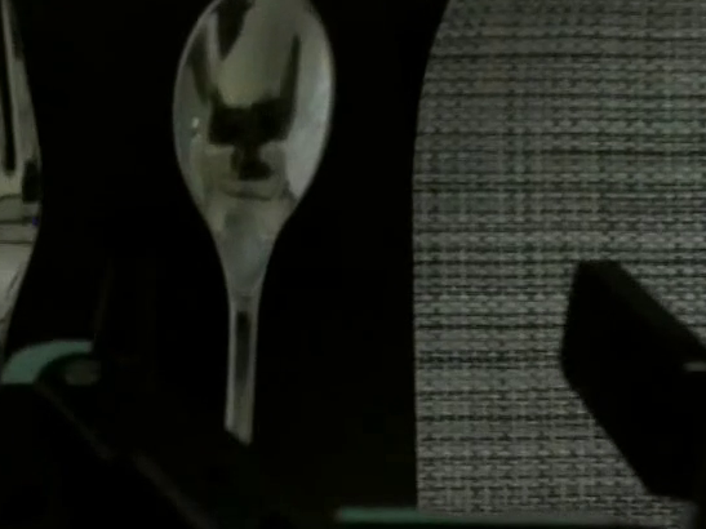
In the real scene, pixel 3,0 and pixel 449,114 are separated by 9.9 centimetres, point to point.
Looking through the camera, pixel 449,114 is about 21.3 centimetres away.
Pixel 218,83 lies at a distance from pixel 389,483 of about 9.5 centimetres.
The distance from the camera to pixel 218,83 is 19.3 centimetres.
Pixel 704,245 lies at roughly 22.9 centimetres from the camera.
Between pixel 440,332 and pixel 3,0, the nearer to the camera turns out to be pixel 3,0.
